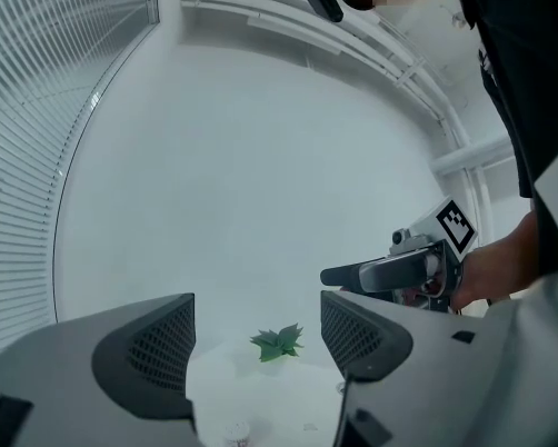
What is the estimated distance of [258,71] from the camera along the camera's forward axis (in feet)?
3.098

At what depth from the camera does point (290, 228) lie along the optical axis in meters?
0.872

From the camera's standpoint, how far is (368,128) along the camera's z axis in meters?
1.240

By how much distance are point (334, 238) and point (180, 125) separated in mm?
1075

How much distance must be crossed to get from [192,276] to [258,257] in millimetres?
315

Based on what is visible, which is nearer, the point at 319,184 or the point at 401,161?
the point at 319,184

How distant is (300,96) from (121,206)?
1.320 m

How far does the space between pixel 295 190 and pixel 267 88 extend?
767 mm

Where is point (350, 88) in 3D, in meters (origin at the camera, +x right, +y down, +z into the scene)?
(0.716, -1.284, 1.268)

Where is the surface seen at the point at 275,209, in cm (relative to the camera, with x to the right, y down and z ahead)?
(-2.0, -7.1, 85.6)

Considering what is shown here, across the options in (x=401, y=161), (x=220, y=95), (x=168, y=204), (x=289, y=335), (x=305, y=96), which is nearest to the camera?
(x=289, y=335)

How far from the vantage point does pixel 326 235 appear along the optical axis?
942mm

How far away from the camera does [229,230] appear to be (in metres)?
0.766

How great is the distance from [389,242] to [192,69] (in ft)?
6.108

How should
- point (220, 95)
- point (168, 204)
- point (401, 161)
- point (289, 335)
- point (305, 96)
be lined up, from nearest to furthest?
point (289, 335) → point (168, 204) → point (220, 95) → point (305, 96) → point (401, 161)

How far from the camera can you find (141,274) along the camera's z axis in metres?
0.604

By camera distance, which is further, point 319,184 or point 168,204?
point 319,184

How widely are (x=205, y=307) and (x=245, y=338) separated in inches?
9.49

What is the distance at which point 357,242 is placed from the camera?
1014 mm

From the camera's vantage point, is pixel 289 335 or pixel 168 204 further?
pixel 168 204

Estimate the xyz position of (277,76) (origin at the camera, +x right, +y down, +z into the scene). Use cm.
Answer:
(0.4, -110.4, 99.3)

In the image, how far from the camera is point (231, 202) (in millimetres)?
784

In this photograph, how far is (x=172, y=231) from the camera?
0.676 m
